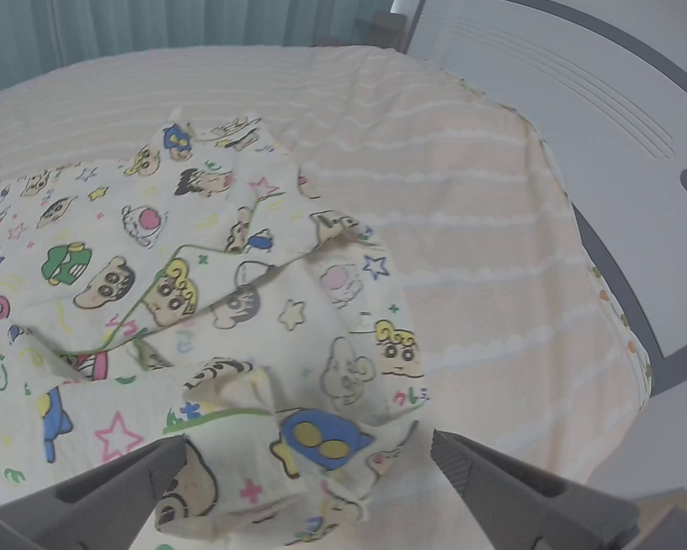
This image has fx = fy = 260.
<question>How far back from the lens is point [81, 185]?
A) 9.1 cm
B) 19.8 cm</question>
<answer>B</answer>
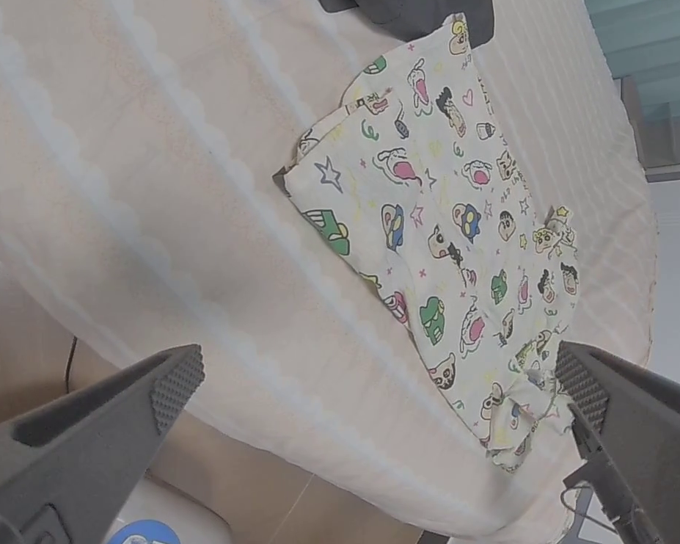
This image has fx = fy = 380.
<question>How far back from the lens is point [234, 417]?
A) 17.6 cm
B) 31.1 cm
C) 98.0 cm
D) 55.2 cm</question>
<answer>B</answer>
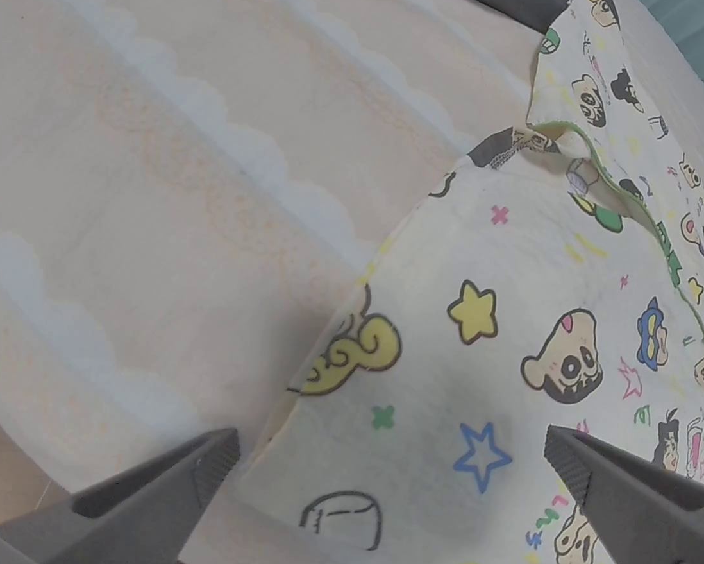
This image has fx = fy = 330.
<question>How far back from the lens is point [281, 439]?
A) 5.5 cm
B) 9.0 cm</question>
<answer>B</answer>
